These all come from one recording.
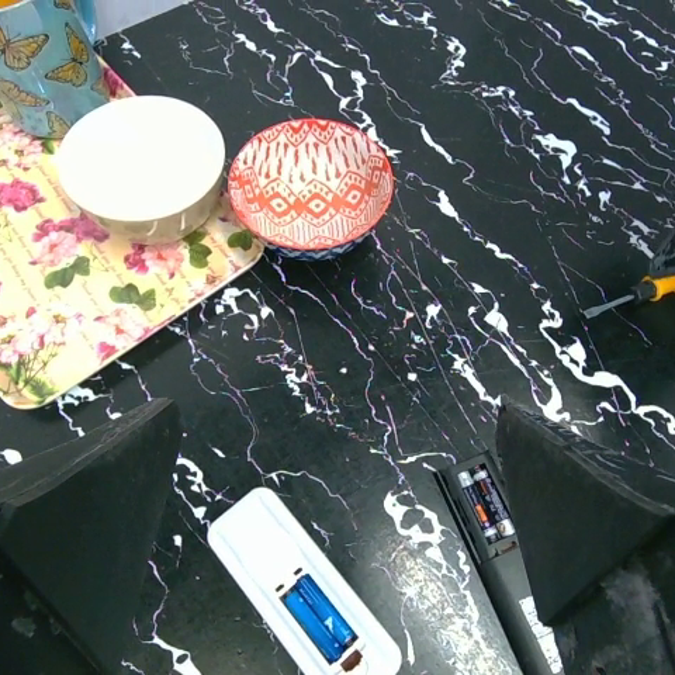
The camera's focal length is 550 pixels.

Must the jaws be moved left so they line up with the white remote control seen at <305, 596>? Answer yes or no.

yes

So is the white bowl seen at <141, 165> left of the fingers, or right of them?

Left, that's it.

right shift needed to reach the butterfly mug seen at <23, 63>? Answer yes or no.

no

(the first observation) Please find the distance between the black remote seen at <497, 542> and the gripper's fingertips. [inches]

Estimated at 9.2 inches.

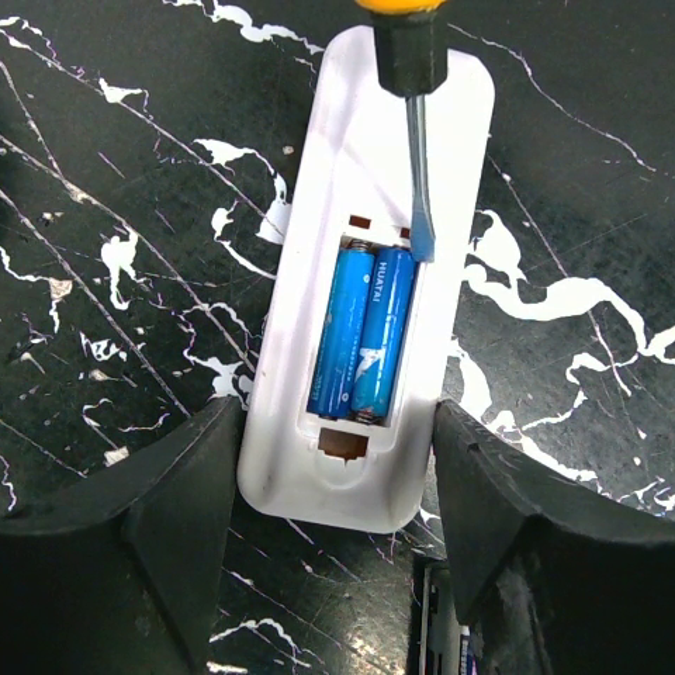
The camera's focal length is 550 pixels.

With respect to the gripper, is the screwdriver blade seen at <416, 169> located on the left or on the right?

I'd say right.

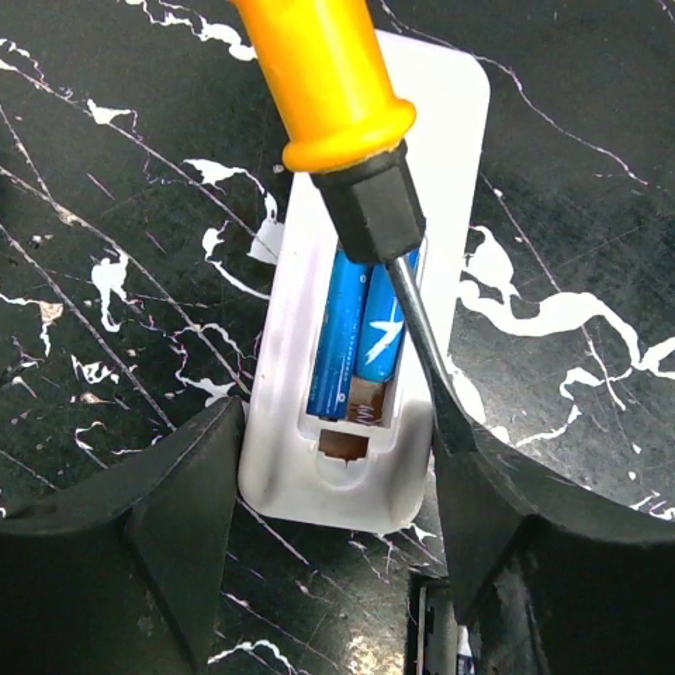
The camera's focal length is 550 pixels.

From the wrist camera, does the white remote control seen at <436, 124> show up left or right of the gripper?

I'd say right.

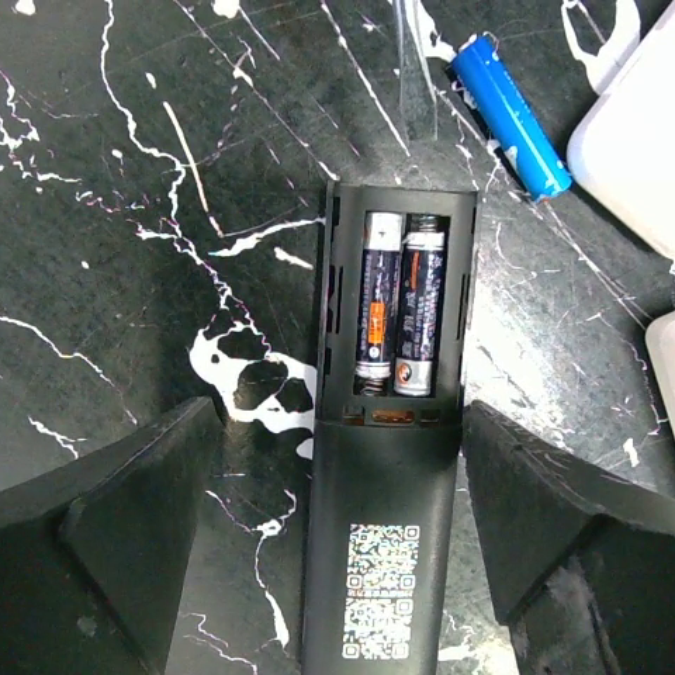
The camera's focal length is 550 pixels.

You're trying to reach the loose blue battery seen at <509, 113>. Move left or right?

Looks like right.

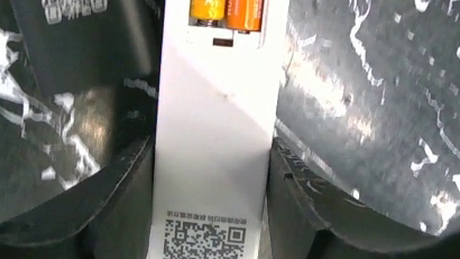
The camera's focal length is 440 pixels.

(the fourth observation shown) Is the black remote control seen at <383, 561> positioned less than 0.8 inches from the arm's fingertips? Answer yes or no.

no

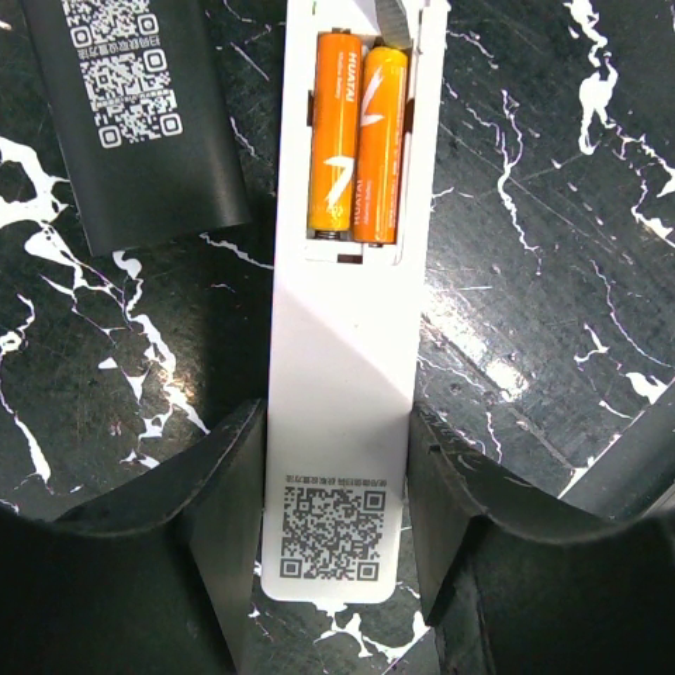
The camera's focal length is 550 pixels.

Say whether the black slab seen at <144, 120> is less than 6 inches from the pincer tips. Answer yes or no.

yes

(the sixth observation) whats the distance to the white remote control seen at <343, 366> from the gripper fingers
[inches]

Estimated at 0.9 inches.

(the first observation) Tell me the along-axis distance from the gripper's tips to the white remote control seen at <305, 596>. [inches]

Around 0.4 inches to go.

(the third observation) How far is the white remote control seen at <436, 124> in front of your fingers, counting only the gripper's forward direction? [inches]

Around 2.1 inches to go.

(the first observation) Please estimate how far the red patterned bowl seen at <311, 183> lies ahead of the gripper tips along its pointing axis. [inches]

About 11.8 inches along the axis.

